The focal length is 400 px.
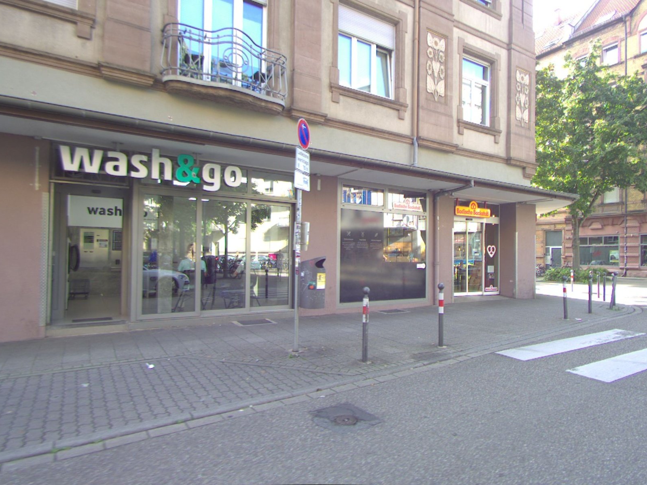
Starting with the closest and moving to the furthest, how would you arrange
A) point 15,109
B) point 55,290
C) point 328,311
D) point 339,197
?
1. point 15,109
2. point 55,290
3. point 328,311
4. point 339,197

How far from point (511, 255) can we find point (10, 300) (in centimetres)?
1259

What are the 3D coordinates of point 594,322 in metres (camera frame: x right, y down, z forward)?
(5.62, 1.60, 8.28)

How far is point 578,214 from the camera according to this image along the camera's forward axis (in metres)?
27.6

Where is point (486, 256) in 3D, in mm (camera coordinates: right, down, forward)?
(6422, 520, 15741)

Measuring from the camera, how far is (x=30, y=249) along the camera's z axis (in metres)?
6.01

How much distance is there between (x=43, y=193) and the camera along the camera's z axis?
243 inches

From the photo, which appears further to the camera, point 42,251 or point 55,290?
point 55,290

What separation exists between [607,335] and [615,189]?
95.9 ft

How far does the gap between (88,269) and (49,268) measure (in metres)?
4.33

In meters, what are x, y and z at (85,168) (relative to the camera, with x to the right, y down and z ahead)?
(-3.63, -1.08, 6.04)

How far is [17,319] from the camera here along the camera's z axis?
5955 millimetres

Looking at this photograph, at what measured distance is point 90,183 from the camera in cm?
689

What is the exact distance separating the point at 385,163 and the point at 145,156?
4582mm

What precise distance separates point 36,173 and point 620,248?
116 feet

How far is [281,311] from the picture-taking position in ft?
27.0

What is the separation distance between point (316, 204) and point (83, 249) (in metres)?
6.68

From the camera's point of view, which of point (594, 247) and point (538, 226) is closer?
point (594, 247)

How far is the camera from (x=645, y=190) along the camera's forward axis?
28.4 m

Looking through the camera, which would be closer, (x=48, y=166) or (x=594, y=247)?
(x=48, y=166)

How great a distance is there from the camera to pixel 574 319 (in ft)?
28.5

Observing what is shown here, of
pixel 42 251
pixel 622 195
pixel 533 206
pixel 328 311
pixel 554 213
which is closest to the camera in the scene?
pixel 42 251

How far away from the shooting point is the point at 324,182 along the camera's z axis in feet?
29.1
